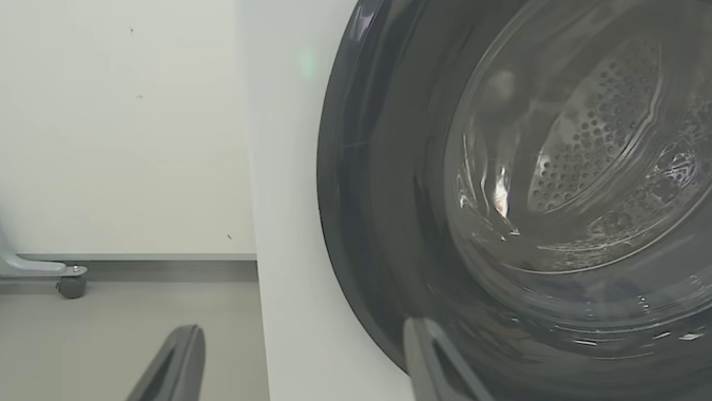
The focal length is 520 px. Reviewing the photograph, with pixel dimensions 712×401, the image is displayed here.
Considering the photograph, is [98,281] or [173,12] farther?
[98,281]

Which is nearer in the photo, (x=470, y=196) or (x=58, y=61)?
(x=470, y=196)

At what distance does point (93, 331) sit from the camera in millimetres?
932

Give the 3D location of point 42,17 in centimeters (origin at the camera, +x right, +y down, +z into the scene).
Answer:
(-52.9, -31.3, 86.6)

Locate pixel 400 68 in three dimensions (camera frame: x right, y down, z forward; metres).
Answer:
(0.028, -0.085, 0.361)

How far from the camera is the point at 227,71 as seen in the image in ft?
2.979

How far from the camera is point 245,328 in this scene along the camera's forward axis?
0.960 meters

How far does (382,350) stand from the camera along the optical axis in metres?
0.430

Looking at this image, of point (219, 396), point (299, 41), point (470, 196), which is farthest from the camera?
point (219, 396)

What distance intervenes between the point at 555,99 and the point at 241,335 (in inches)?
27.47

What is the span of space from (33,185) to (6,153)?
2.91 inches

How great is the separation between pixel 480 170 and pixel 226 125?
23.71 inches

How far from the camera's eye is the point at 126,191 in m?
0.984

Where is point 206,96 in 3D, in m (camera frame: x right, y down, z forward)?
(-0.264, -0.182, 0.926)

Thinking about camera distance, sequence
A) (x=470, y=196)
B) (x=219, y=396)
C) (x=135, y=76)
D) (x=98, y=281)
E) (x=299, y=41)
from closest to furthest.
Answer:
(x=299, y=41) → (x=470, y=196) → (x=219, y=396) → (x=135, y=76) → (x=98, y=281)

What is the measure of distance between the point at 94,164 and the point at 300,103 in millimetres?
743

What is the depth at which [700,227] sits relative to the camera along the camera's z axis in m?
0.489

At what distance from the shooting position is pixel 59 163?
3.138 feet

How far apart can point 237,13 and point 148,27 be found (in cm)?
61.6

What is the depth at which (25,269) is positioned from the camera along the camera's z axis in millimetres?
1009

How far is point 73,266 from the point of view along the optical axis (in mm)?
1042

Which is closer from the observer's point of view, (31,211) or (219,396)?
(219,396)

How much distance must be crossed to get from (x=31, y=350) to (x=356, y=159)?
0.827 metres
